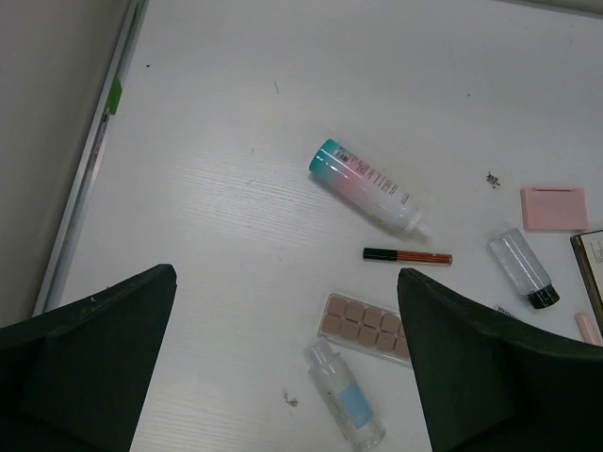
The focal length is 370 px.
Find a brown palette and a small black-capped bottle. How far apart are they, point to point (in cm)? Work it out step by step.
Brown palette: pixel (363, 326), depth ≈ 40.9 cm
Small black-capped bottle: pixel (523, 268), depth ≈ 40.7 cm
Difference in the image plane ≈ 19.0 cm
Depth difference = 40.9 - 40.7 = 0.2 cm
Total distance = √(difference in the image plane² + depth difference²) = √(19.0² + 0.2²) = 19.0 cm
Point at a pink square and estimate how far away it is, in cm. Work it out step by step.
Position in the image: (553, 208)
Opposite edges: (554, 187), (554, 231)
Size in the image = 231 - 187 = 44 px
True size ≈ 5.4 cm
Depth = focal length × true size / size in the image = 370 × 5.4 / 44 = 45.4 cm
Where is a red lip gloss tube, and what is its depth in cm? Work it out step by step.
Position in the image: (407, 255)
Opposite edges: (363, 253), (451, 259)
Size in the image = √((451 - 363)² + (259 - 253)²) = 88 px
True size ≈ 10.3 cm
Depth = focal length × true size / size in the image = 370 × 10.3 / 88 = 43.3 cm
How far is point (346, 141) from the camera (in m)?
0.46
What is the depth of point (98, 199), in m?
0.44
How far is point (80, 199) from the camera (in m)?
0.45
